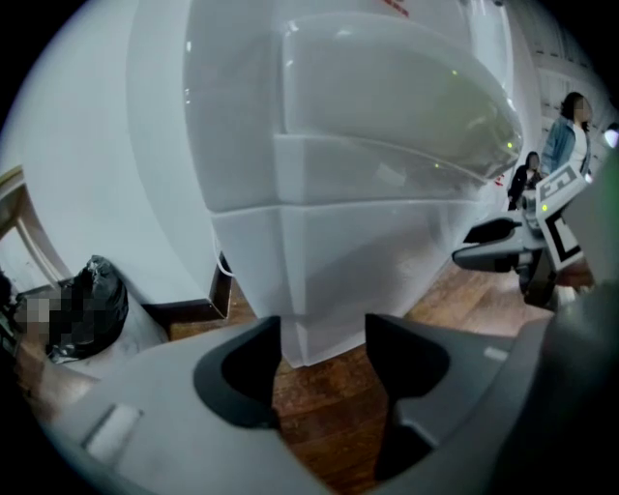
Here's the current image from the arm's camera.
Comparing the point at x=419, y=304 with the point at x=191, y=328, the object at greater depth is the point at x=419, y=304.
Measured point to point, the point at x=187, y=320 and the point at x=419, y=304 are 72.0 centimetres apart.
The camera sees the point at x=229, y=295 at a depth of 41.1 centimetres.
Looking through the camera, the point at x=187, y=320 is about 31.0 centimetres away.
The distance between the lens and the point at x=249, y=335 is 7.6 centimetres.
